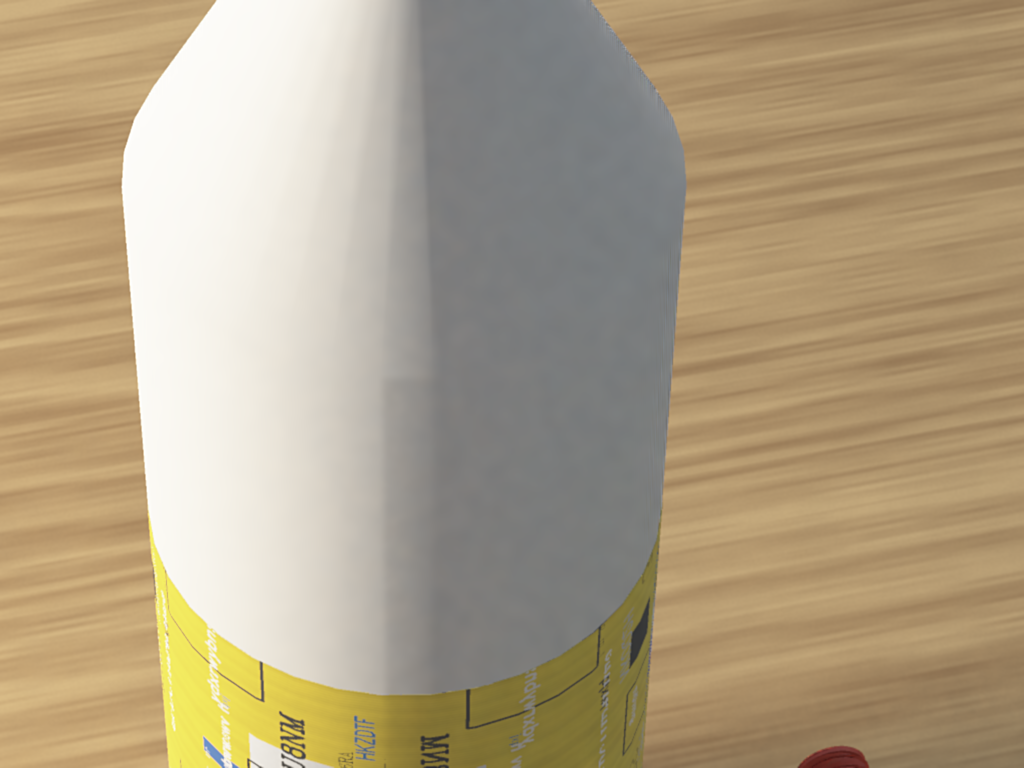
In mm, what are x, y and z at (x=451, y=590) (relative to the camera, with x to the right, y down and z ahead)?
(-10, 33, 590)

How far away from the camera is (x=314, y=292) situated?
1.799 feet

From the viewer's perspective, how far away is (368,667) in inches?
23.76

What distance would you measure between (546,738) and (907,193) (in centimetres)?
31.1

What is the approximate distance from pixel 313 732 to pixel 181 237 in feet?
0.335

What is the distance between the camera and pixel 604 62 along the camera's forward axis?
1.836 ft

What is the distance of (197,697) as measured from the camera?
63.8 centimetres

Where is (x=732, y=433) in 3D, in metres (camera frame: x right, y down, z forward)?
(0.051, 0.011, 0.854)

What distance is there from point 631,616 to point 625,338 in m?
0.077

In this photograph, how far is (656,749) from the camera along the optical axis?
0.794m

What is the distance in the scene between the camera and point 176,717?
656 mm

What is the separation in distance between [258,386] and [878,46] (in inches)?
16.26

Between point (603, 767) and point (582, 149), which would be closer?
point (582, 149)

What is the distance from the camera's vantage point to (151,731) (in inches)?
31.28

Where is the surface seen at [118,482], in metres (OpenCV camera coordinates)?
(-0.089, 0.022, 0.841)

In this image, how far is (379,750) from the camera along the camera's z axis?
62.0 centimetres

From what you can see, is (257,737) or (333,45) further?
(257,737)

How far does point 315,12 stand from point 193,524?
4.05 inches

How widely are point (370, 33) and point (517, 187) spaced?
3.3cm

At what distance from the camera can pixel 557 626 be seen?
1.995 feet
